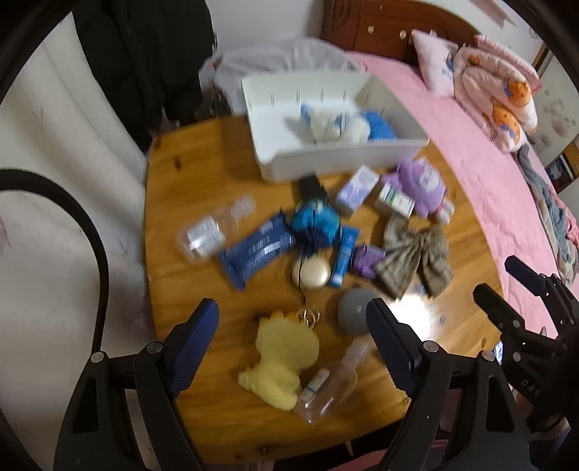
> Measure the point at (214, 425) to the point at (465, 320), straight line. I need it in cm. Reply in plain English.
The distance from the point at (214, 425) to the point at (465, 320) is 45.2 centimetres.
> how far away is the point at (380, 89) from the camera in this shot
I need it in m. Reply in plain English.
From the lens, the point at (380, 89) is about 0.382 metres away.
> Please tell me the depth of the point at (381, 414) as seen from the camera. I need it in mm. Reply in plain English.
The point at (381, 414) sits 241 millimetres from the camera.
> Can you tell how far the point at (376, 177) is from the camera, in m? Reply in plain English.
The estimated depth of the point at (376, 177) from the camera is 0.345 metres.
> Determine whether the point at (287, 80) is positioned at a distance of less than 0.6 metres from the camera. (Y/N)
Y
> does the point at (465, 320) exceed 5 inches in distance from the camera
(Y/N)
Y
